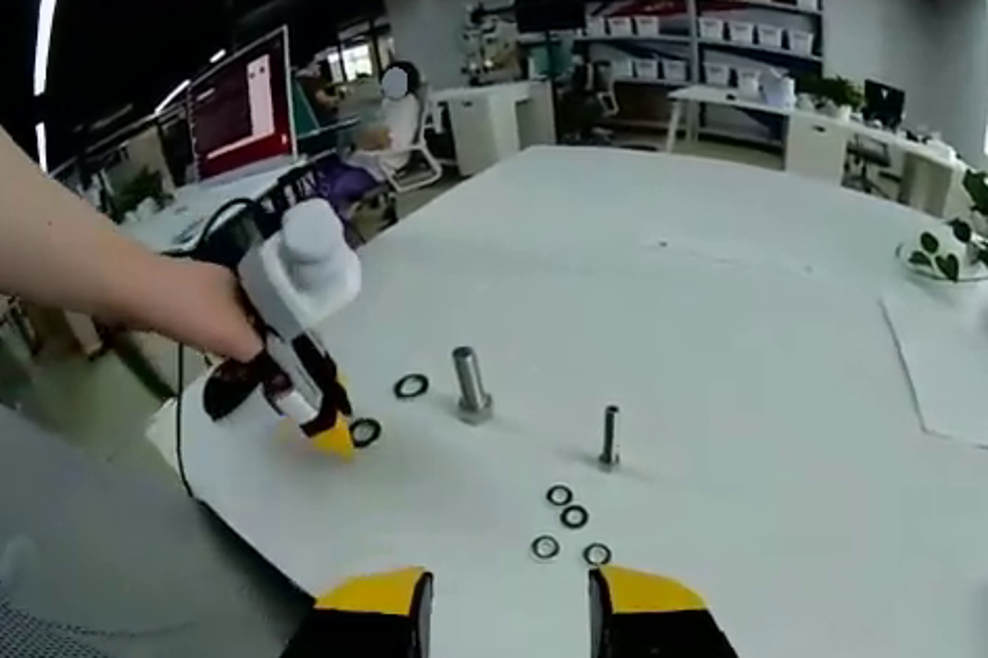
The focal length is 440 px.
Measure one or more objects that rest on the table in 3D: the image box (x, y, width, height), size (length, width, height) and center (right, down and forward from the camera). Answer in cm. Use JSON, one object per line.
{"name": "metal bolt", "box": [453, 347, 40, 77], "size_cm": [2.8, 1.1, 6.6], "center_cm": [-1.8, 5.0, 35.9]}

